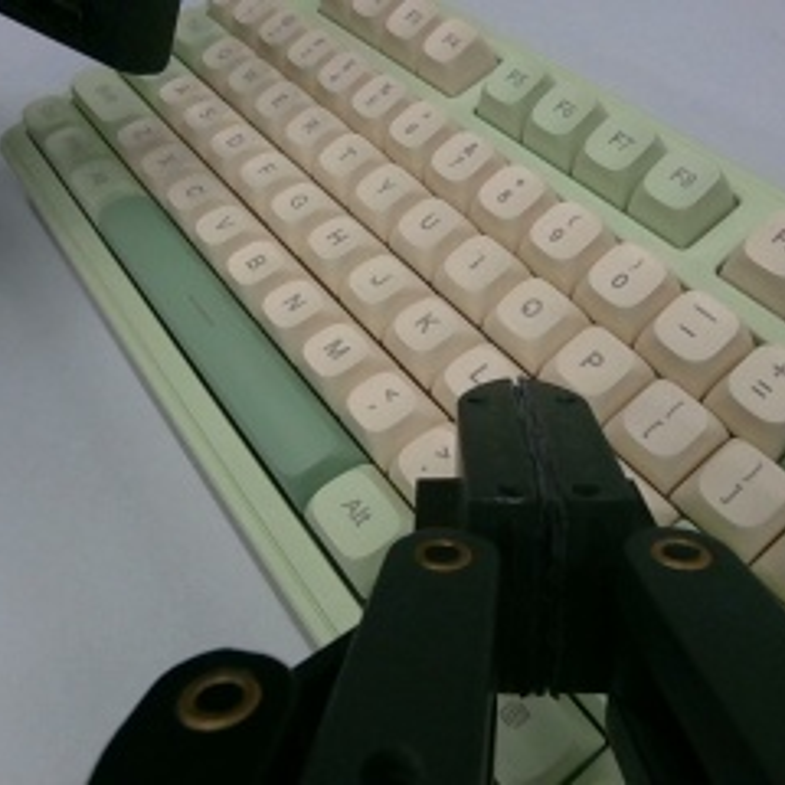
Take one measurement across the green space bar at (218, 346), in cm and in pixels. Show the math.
Actual size ≈ 1.7 cm
Edges: (195, 364), (253, 321)
Apparent size = sqrt((253 - 195)^2 + (364 - 321)^2) = 72 px
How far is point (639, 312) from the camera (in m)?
0.15
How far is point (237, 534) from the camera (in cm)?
17.1
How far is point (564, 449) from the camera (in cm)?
8.0
